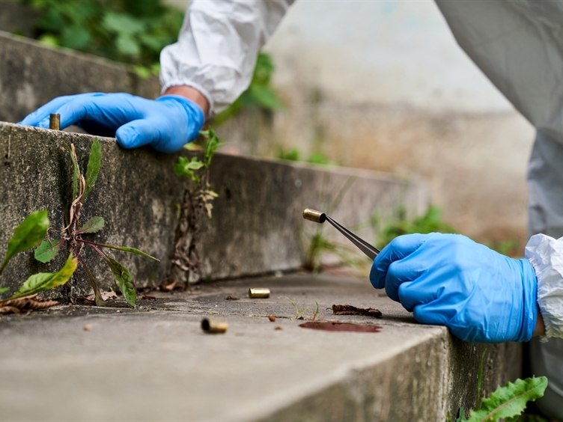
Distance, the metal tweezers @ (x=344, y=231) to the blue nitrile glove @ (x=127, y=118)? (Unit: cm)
around 22.3cm
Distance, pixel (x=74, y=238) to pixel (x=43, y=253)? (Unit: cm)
around 3.7cm
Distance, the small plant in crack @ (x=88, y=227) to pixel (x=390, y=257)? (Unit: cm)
around 24.0cm
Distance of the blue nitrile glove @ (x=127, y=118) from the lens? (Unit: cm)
around 75.0cm
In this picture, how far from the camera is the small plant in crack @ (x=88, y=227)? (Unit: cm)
around 65.2cm
